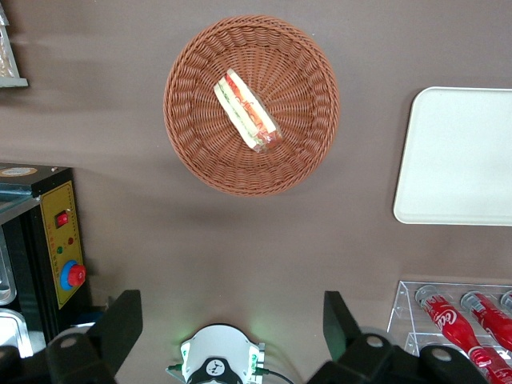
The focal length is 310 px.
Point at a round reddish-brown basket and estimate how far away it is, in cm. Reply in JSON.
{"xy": [192, 152], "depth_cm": 55.4}
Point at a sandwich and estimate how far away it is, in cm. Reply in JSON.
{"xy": [246, 110], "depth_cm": 47.4}
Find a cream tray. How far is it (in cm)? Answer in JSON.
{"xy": [464, 160], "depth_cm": 59.6}
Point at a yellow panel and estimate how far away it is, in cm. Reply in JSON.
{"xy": [60, 240], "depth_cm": 56.9}
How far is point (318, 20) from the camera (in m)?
0.517
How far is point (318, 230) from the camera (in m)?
0.648
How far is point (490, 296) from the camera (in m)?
0.696
